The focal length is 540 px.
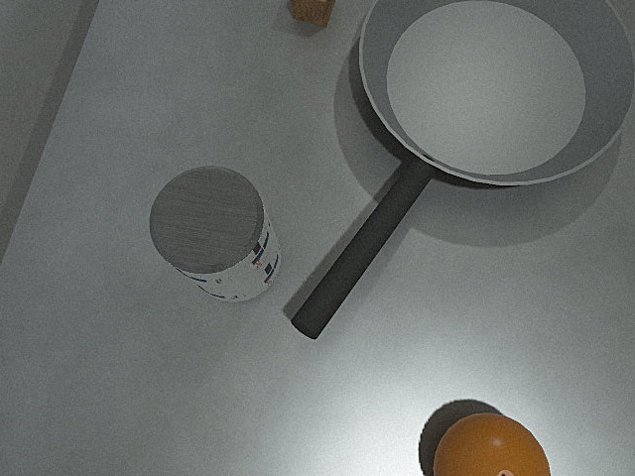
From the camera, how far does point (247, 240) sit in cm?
34.5

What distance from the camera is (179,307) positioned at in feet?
1.46

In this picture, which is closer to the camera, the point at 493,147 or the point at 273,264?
the point at 273,264

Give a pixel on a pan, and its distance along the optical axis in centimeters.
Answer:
(483,103), 48.4 centimeters

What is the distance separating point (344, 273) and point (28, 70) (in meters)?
0.41

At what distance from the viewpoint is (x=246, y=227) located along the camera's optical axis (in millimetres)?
347

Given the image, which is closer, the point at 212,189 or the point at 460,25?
the point at 212,189

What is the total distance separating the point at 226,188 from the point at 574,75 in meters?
0.35

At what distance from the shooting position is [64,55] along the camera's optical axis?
61.4 centimetres

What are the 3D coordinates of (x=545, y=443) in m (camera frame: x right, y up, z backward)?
(0.175, -0.158, -0.402)

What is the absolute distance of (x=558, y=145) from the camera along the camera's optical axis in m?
0.47

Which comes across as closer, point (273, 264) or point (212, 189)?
point (212, 189)

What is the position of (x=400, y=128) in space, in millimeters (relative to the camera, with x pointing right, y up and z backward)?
(73, 97, -470)

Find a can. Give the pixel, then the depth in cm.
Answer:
(216,233), 34.7 cm

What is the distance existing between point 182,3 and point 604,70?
40.3 cm

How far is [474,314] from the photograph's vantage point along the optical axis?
43.3 centimetres

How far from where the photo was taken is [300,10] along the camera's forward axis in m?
0.51

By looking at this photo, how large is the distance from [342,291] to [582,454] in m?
0.23

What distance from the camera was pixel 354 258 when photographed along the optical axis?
38.5cm
